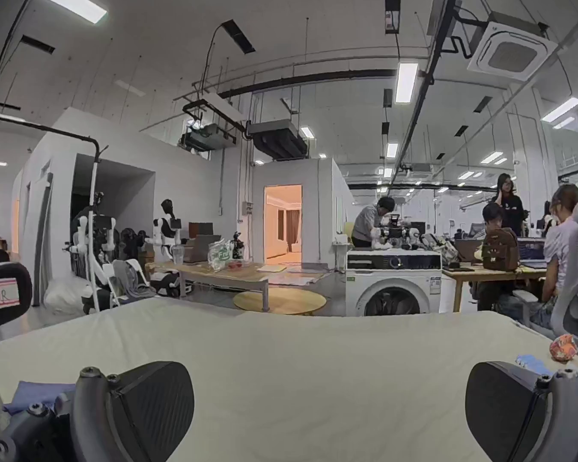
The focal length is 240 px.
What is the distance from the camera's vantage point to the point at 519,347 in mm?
480

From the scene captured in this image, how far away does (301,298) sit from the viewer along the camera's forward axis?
2.047m

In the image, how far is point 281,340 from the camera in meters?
0.832

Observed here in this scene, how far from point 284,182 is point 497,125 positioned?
6.682 meters

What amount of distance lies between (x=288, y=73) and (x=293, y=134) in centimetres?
178.4

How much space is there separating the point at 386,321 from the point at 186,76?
23.843 ft

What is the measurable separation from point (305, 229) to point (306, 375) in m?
5.975

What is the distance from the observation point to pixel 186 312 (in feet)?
3.764

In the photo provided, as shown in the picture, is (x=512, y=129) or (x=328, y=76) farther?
(x=512, y=129)

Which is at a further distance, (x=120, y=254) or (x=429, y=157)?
(x=429, y=157)

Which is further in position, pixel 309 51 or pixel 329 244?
pixel 329 244

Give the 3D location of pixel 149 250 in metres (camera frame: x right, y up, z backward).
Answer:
(-2.905, -0.365, -4.575)

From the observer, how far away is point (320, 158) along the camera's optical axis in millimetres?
6479

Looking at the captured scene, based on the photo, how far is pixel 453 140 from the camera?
7098 mm

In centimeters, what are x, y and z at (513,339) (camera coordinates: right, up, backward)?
(78.4, -38.3, -54.4)

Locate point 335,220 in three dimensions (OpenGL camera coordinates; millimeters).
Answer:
(1284, 295, -6612)

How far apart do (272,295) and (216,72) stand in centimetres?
618.1

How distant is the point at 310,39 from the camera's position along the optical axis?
4.323 meters

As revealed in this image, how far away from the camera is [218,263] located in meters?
1.433

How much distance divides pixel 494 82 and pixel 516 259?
6.656 metres

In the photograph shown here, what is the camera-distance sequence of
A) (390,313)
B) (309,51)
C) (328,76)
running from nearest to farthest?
(390,313) < (328,76) < (309,51)

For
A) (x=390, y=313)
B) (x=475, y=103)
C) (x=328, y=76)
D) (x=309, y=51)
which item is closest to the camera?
(x=390, y=313)

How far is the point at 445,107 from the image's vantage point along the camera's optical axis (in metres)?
6.023
